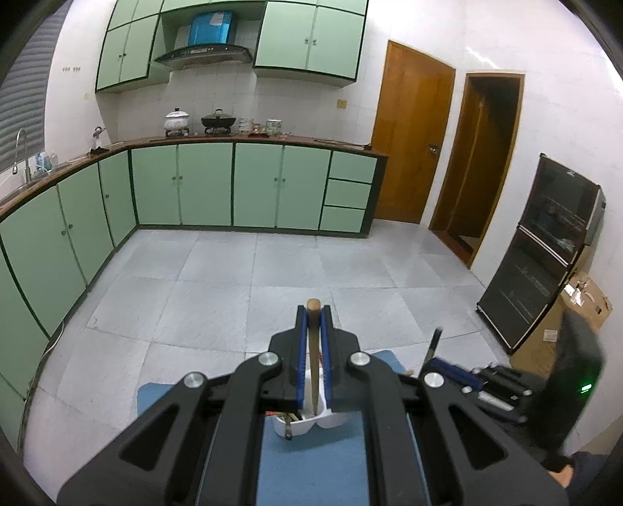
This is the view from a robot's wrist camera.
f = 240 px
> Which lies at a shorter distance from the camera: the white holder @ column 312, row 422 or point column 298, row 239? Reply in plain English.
Looking at the white holder @ column 312, row 422 and point column 298, row 239, the camera sits closer to the white holder @ column 312, row 422.
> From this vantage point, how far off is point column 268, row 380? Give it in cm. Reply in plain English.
The estimated depth of point column 268, row 380 from the camera is 7.2 centimeters.
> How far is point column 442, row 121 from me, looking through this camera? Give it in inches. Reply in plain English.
From the lens, point column 442, row 121 is about 83.4 inches away.
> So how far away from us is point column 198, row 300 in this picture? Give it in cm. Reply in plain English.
The camera is separated from point column 198, row 300 by 125.7 centimeters.
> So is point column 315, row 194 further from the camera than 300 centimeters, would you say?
No
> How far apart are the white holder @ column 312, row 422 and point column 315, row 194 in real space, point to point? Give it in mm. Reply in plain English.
The white holder @ column 312, row 422 and point column 315, row 194 sit about 1769 millimeters from each other.
